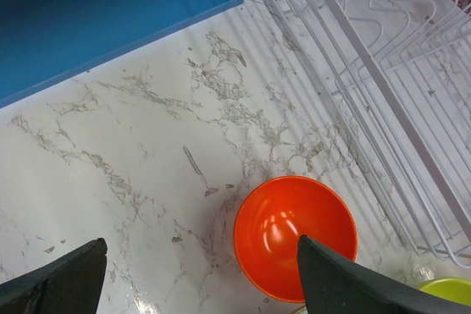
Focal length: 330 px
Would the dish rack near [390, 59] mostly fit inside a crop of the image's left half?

no

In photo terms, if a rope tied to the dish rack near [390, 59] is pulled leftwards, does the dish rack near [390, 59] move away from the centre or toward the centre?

toward the centre

